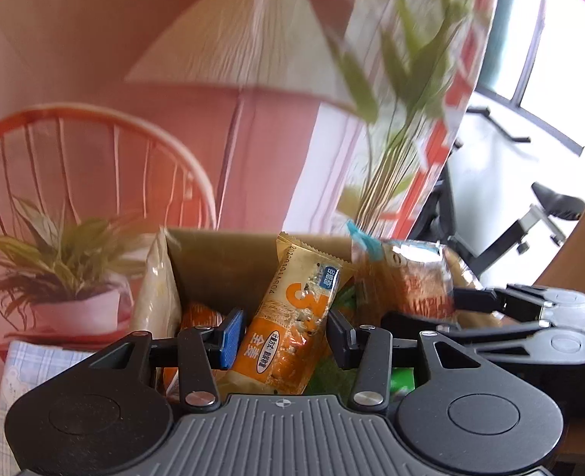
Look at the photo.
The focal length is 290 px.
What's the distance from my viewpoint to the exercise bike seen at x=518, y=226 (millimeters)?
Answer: 747 mm
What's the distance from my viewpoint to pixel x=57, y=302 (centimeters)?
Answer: 27 cm
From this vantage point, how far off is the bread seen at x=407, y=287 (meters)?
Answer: 0.19 m
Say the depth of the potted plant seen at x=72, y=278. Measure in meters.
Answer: 0.27 m
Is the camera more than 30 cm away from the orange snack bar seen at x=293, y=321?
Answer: nope
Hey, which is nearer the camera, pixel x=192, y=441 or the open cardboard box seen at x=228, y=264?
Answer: pixel x=192, y=441
